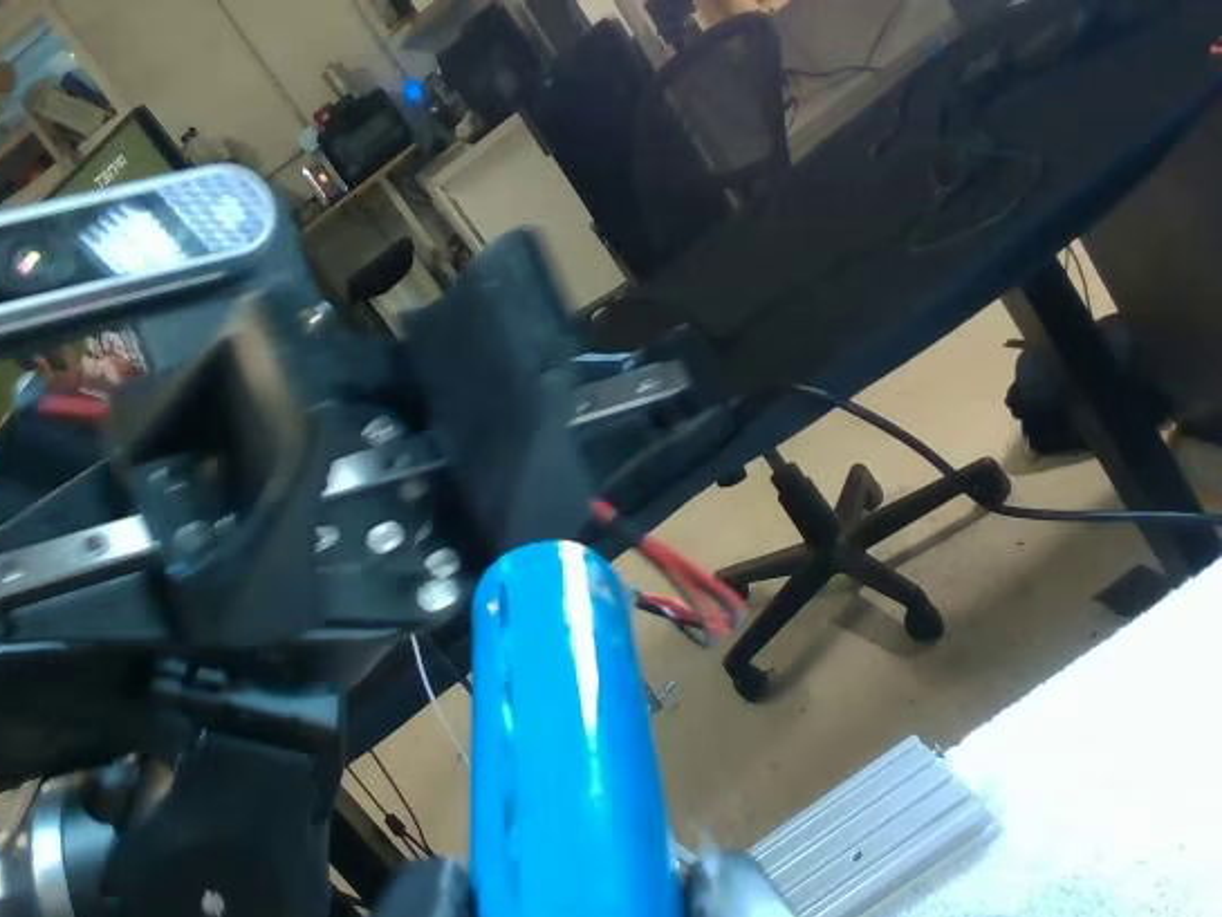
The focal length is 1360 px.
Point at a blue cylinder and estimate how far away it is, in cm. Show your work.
Position in the image: (572, 862)
Edges: (472, 811), (665, 806)
Span in pixels = √((665 − 472)² + (811 − 806)²) = 193 px
Real span ≈ 1.4 cm
Distance = focal length × real span ÷ span in pixels = 1360 × 1.4 ÷ 193 = 9.9 cm
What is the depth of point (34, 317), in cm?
27.8
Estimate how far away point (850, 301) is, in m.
1.18
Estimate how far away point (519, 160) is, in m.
4.56
